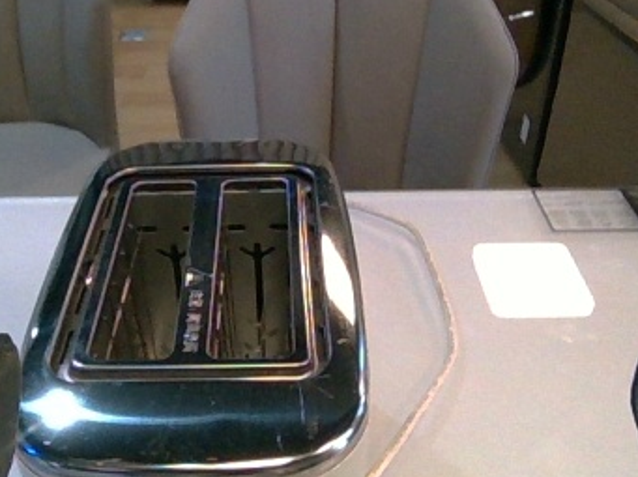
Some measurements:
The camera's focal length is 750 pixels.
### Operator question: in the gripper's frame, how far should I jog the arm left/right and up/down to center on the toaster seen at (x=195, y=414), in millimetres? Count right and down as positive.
-35, 148

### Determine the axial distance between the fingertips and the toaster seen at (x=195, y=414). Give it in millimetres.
134

